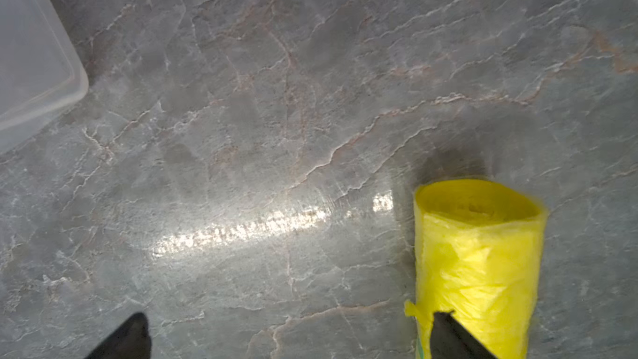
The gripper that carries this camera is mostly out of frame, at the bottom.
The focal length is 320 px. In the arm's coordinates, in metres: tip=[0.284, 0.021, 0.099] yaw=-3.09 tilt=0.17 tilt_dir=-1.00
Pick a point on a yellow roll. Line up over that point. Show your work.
Yellow roll: at (480, 223)
Going straight down, the gripper lands at: (301, 197)
Offset right in the image ≈ 0.073 m
Offset up in the image ≈ 0.014 m (measured parallel to the ground, though from here the point appears below the landing spot)
Image right, in the arm's axes = (cos(yaw), sin(yaw)) = (cos(-3.09), sin(-3.09)) = (-0.999, -0.052)
Image up, in the arm's axes = (-sin(yaw), cos(yaw)) = (0.052, -0.999)
Move = offset right × image right + offset up × image up = 0.073 × (-0.999, -0.052) + 0.014 × (0.052, -0.999) = (-0.072, -0.018) m
New position = tip + move = (0.284, 0.021) + (-0.072, -0.018) = (0.212, 0.003) m
Length of the move = √((-0.072)² + (-0.018)²) = 0.074 m
Already lined up (within 0.02 m)? 0.074 ≥ 0.02, so no
